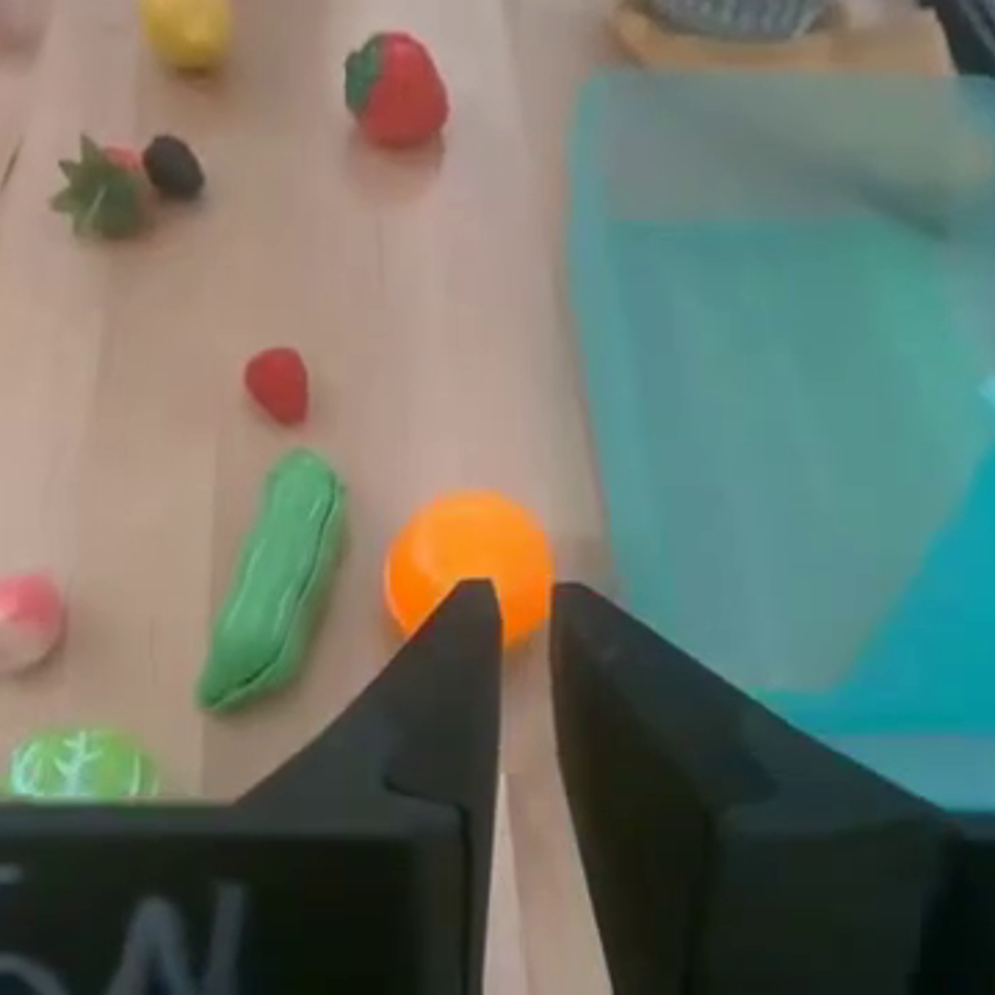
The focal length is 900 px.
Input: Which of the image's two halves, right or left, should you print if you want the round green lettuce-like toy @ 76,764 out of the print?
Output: Right.
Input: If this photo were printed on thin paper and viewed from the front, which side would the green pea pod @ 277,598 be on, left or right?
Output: Left.
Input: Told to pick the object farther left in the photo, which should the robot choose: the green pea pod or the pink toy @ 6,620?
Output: The pink toy.
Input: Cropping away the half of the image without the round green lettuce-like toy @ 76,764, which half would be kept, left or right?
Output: Left.
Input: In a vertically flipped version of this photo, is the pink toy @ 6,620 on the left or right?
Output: Left.
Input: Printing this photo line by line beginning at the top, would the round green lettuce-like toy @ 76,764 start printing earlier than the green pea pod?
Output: No.
